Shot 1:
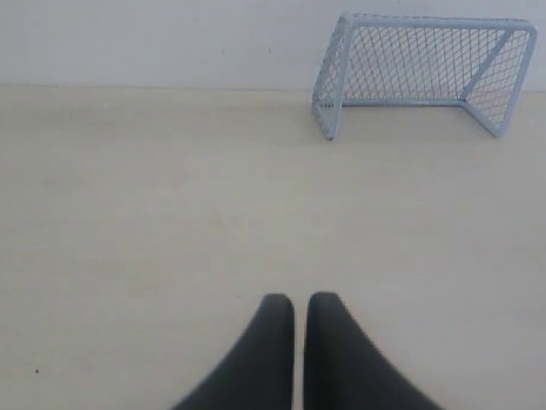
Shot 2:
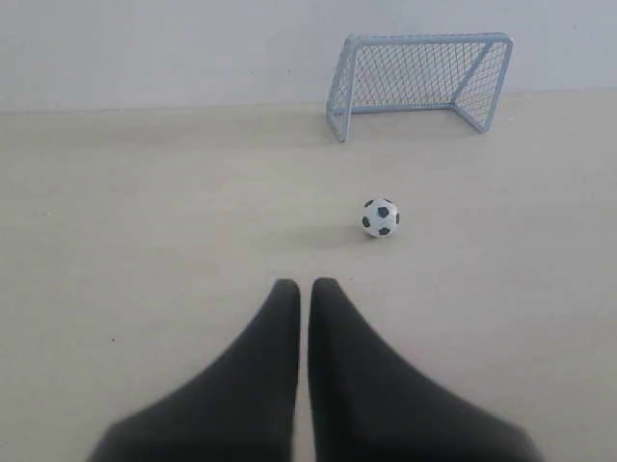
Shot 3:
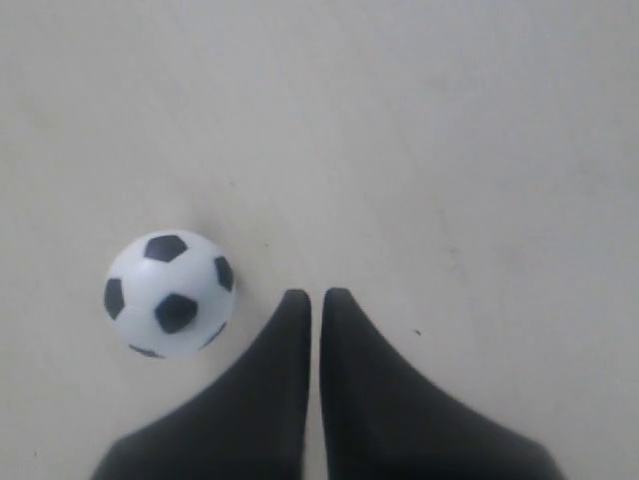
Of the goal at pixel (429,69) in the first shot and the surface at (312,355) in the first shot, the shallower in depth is the surface at (312,355) in the first shot.
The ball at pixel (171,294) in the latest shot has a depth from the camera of 12 centimeters.
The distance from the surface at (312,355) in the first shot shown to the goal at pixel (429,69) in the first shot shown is 63 centimeters.
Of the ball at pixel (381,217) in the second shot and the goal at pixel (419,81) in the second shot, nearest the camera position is the ball.
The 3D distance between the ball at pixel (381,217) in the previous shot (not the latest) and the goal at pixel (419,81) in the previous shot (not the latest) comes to 33 centimeters.
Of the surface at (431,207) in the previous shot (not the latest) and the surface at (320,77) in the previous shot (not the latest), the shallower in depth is the surface at (431,207) in the previous shot (not the latest).
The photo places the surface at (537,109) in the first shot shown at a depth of 70 centimeters.
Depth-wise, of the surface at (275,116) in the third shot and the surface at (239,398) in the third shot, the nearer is the surface at (239,398) in the third shot.
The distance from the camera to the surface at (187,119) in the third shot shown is 14 centimeters.
